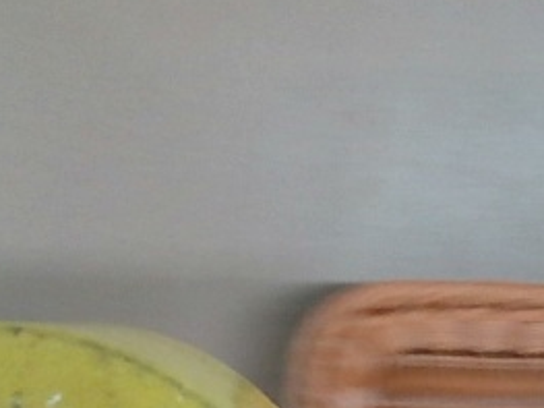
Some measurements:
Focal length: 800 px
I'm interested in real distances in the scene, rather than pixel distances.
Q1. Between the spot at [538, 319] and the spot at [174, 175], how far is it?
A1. 16.0cm

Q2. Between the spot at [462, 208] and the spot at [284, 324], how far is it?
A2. 9.2cm

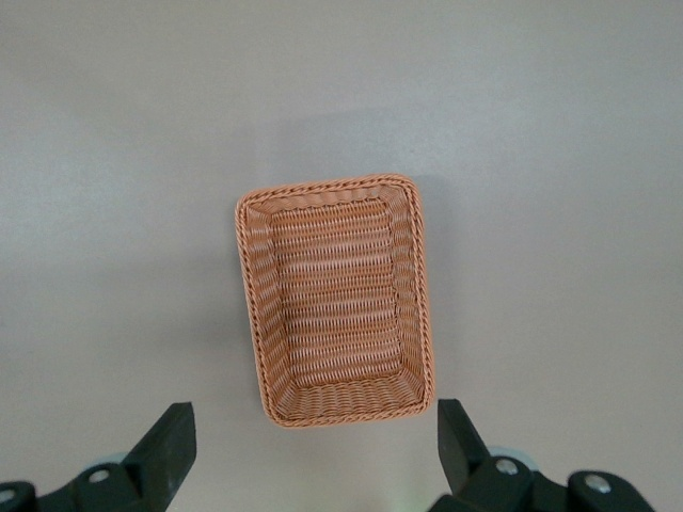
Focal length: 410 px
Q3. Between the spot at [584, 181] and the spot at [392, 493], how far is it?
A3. 55.7cm

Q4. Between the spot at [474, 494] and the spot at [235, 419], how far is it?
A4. 61.7cm

